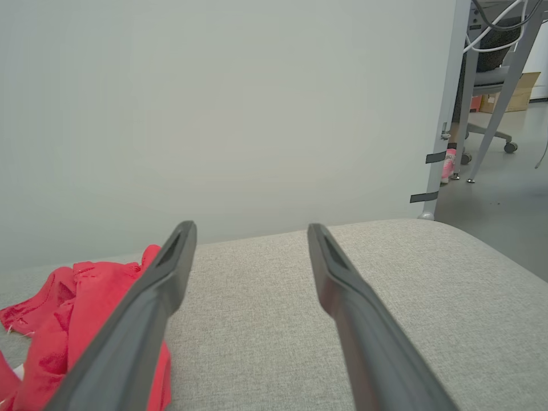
Q: Of the white panel seen at (162, 115) and the point at (492, 207), which lies nearer to the camera? Reply in plain English.
A: The white panel seen at (162, 115), I think.
Q: If I'm looking through this camera, how far away is the point at (443, 76), in inches? Reply in plain English.
A: Close to 22.4 inches.
Q: The point at (443, 76) from the white panel seen at (162, 115), distance, in inches? Reply in plain English.
A: Just about 21.6 inches.
Q: dist the point at (156, 144) to the point at (182, 142), in inches? Reply in plain English.
A: I get 2.1 inches.
Q: What distance is the point at (468, 294) from the camera at, in inches? Reply in plain English.
A: Somewhere near 11.8 inches.
Q: Is the point at (92, 190) more than 10 inches from where the picture was taken?
A: Yes
Q: Quick check: how far is the point at (468, 294) from the point at (92, 190), in inches? Reply in plain English.
A: Roughly 26.1 inches in a straight line.
Q: What's the z-distance of the point at (156, 144) from the camera, in inches? Reply in plain English.
A: Looks like 21.6 inches.
